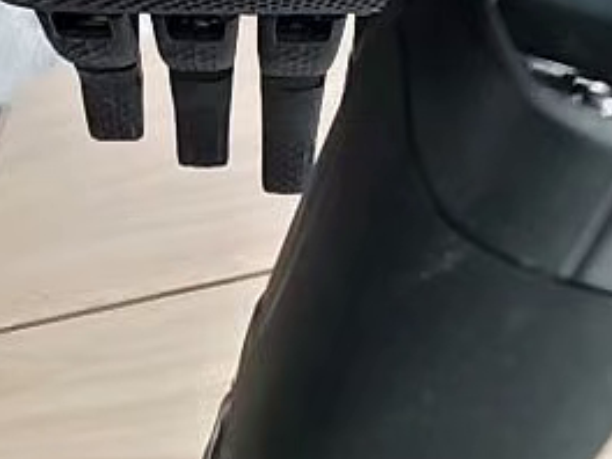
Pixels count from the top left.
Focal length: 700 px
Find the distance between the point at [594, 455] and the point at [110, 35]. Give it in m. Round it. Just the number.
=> 0.10
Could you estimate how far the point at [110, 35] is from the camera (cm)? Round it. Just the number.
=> 12
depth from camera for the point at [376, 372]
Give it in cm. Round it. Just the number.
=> 7
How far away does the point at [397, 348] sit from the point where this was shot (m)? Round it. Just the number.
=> 0.07
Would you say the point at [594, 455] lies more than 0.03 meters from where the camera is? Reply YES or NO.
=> YES
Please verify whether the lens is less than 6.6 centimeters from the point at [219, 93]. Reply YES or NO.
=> NO
